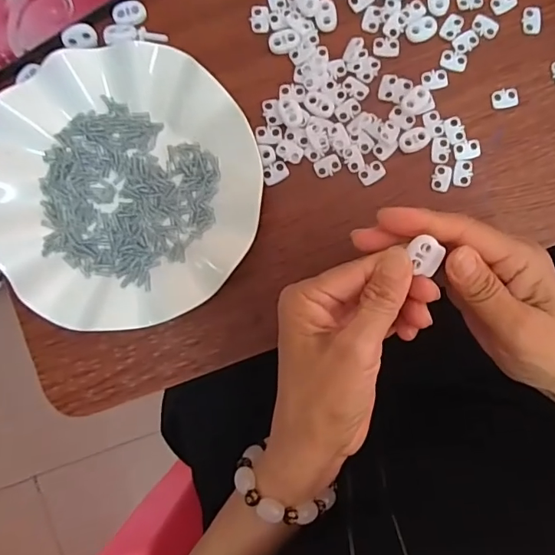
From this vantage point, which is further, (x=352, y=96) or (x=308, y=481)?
(x=352, y=96)

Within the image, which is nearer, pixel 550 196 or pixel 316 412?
pixel 316 412

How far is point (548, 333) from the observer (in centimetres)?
23.6

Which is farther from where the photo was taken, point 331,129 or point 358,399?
point 331,129

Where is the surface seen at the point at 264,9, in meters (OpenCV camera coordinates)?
(-0.008, -0.193, 0.347)

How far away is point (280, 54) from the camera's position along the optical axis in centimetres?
34.4

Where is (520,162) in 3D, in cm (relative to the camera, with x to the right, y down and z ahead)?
(17.5, -8.4, 32.5)

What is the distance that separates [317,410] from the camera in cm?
22.9

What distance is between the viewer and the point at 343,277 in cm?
25.3

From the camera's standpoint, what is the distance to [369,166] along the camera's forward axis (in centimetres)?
33.5

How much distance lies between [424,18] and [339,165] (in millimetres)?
122

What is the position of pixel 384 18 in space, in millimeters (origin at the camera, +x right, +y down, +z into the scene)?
(77, -187, 334)

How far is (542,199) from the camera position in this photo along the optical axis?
1.064 ft

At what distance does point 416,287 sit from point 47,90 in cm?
28.4

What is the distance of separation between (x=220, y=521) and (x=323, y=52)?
0.313 meters

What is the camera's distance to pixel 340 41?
0.339 m

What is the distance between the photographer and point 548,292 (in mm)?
237

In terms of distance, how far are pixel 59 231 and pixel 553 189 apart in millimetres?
350

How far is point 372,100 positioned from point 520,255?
162 millimetres

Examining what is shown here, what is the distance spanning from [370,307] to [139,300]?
0.173 meters

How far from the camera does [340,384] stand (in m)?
0.225
